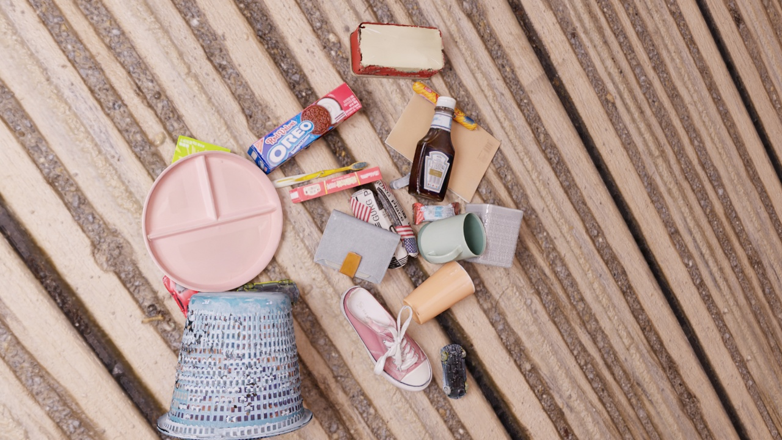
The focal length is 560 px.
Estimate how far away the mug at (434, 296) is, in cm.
106.1
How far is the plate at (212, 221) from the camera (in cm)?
91.4
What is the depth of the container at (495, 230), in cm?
109.6
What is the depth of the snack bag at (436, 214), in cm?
108.9
